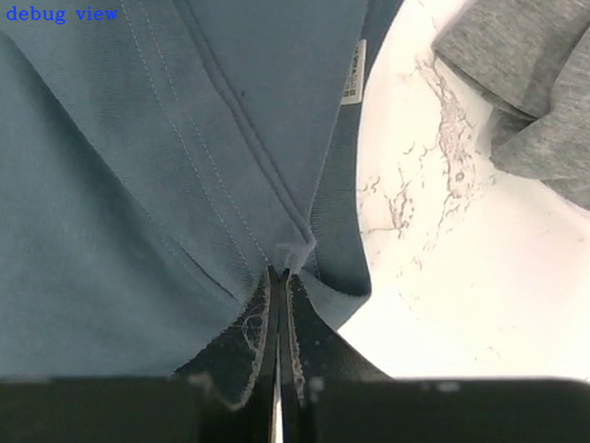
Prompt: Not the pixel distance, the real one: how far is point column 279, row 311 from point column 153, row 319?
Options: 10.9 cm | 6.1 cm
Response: 10.9 cm

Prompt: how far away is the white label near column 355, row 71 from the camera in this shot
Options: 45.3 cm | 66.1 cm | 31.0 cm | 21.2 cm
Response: 21.2 cm

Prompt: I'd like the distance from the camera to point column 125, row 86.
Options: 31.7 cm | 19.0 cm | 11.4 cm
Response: 19.0 cm

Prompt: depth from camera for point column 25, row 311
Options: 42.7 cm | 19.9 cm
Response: 19.9 cm

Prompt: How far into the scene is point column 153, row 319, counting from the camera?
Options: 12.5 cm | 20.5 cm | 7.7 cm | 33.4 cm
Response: 20.5 cm

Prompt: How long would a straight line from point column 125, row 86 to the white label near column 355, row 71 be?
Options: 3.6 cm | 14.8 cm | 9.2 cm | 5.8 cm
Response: 9.2 cm

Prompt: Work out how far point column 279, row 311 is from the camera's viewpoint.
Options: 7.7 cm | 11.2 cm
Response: 11.2 cm

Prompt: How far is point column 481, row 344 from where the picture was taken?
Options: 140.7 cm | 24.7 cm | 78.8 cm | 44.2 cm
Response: 24.7 cm

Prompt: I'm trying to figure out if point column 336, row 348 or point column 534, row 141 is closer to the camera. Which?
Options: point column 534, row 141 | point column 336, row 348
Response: point column 336, row 348

